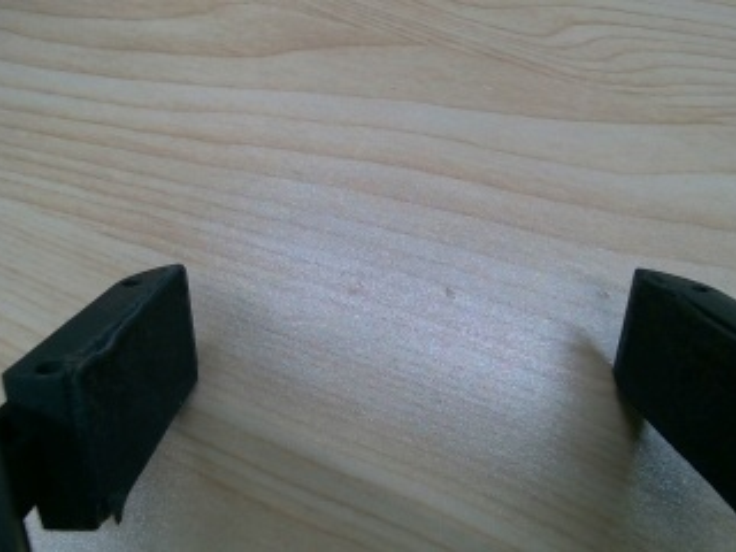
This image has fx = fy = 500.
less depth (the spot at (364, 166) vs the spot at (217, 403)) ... The spot at (217, 403).
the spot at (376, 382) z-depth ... 100 mm.
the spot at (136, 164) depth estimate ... 123 mm.
